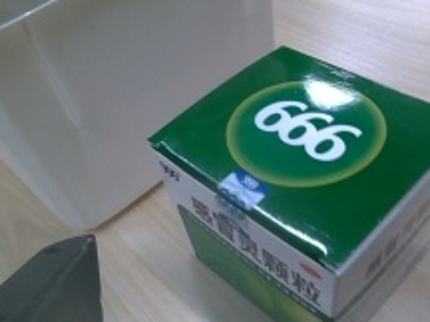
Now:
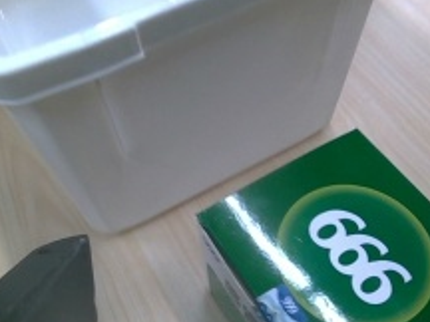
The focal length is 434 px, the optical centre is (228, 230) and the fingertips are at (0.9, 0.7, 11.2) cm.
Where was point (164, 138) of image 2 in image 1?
[111, 103]
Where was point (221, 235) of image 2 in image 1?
[176, 148]
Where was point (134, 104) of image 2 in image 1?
[70, 59]
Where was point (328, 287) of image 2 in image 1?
[283, 158]
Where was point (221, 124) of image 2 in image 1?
[164, 89]
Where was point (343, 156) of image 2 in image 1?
[270, 66]
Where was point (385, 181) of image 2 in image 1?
[316, 72]
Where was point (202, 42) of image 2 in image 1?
out of view
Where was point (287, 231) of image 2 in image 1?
[235, 129]
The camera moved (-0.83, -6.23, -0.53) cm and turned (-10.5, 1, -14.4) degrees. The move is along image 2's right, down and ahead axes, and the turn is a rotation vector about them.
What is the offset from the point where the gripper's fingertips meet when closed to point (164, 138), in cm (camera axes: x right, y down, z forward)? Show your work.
Same point in image 1: (111, 103)
Lens distortion: small
Corrected for the turn = (111, 103) rotated by (10.5, -1, 14.4) degrees = (142, -19)
Parallax in y = -19 − 138 = -157 px
Pixels from centre = -19 − 230 = -249 px
Depth = (focal length × move down − pixels from centre × move ahead) / parallax = (434 × (-6.23) − (-249) × (-0.53)) / (-157) = (-2703.82 − 131.97) / (-157) = -2835.79 / (-157) = 18.1 cm
Right of the camera = (x − centre x) × depth / focal length = (164 − 228) × 18.1 / 434 = -2.7 cm
Down from the camera = (y − centre y) × depth / focal length = (138 − 230) × 18.1 / 434 = -3.8 cm
Offset = (right, down, depth) − fingertips = (-2.7, -3.8, 18.1) − (0.9, 0.7, 11.2) = (-3.6, -4.5, 6.9) cm
If I closed now, would that point be between the fingertips? no
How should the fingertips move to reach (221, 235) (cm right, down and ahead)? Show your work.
Same point in image 1: (176, 148)
Lens distortion: small
Corrected for the turn = (176, 148) rotated by (10.5, -1, 14.4) degrees = (199, 50)
Parallax in y = 50 − 235 = -185 px
Pixels from centre = 50 − 230 = -180 px
Depth = (focal length × move down − pixels from centre × move ahead) / parallax = (434 × (-6.23) − (-180) × (-0.53)) / (-185) = (-2703.82 − 95.4) / (-185) = -2799.22 / (-185) = 15.1 cm
Right of the camera = (x − centre x) × depth / focal length = (221 − 228) × 15.1 / 434 = -0.2 cm
Down from the camera = (y − centre y) × depth / focal length = (235 − 230) × 15.1 / 434 = 0.2 cm
Offset = (right, down, depth) − fingertips = (-0.2, 0.2, 15.1) − (0.9, 0.7, 11.2) = (-1.1, -0.5, 3.9) cm
If I closed now, would that point be between the fingertips? no
